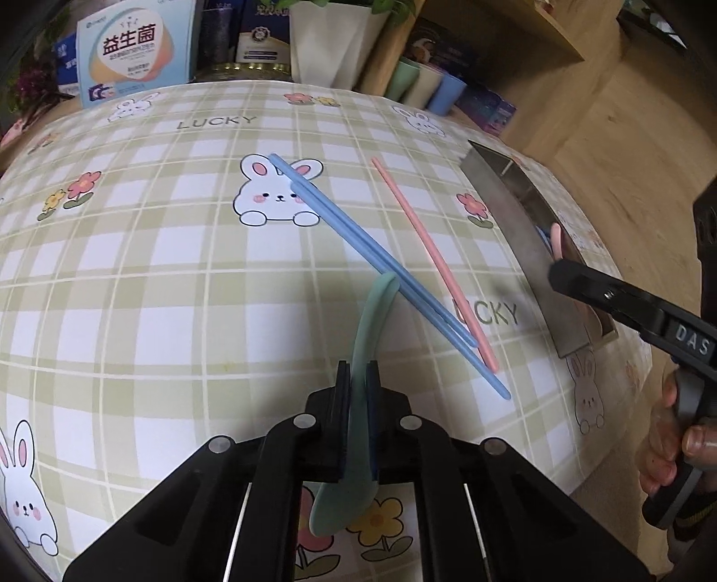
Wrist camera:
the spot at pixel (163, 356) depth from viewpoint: 11.7 centimetres
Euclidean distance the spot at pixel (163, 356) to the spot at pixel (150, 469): 6.1 centimetres
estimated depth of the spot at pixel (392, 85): 40.3 centimetres
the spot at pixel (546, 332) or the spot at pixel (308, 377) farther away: the spot at pixel (546, 332)
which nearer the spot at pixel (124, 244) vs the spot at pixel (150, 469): the spot at pixel (150, 469)
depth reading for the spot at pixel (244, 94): 28.5 centimetres
